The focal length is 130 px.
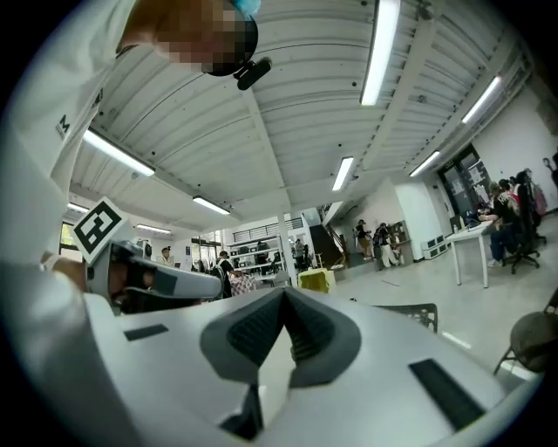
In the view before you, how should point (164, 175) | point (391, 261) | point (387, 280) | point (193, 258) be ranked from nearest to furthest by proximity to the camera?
point (164, 175), point (387, 280), point (391, 261), point (193, 258)

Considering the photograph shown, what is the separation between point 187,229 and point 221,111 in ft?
14.56

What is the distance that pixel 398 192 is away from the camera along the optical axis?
3235 mm

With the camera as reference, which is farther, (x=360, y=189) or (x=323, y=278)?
(x=360, y=189)

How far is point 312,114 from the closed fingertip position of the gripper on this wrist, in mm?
2203

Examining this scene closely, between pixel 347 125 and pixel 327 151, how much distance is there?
661 mm

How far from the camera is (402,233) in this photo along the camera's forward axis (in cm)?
315.7

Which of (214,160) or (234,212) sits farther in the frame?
(234,212)

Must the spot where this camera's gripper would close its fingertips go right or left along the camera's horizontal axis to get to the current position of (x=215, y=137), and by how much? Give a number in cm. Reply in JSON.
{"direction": "left", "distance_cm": 99.5}

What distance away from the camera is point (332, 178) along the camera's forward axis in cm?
330.9

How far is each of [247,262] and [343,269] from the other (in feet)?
10.36

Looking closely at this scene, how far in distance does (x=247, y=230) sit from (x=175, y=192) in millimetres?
3478

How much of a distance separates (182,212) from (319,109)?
4313 millimetres

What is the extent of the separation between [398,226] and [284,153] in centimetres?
395.7

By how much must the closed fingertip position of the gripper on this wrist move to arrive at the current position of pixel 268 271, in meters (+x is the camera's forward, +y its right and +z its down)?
(4.139, -0.478, 1.608)

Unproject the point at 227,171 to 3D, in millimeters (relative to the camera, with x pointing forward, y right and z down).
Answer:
(2392, -1096, -1011)

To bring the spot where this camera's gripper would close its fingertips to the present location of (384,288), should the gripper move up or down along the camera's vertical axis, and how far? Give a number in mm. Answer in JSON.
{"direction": "down", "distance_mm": 1325}

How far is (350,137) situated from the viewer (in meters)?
2.03

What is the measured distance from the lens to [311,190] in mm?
3933

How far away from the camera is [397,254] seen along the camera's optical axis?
3188 mm

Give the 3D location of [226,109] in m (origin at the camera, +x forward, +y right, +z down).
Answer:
(1.278, -0.721, -1.427)

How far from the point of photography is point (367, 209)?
16.098ft

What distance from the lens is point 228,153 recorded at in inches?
77.71

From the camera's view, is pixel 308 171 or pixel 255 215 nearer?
pixel 308 171

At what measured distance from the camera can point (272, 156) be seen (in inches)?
79.98

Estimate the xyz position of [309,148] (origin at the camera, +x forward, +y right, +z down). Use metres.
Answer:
(2.238, 0.495, -1.375)

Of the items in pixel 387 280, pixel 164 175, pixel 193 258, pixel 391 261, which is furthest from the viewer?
pixel 193 258
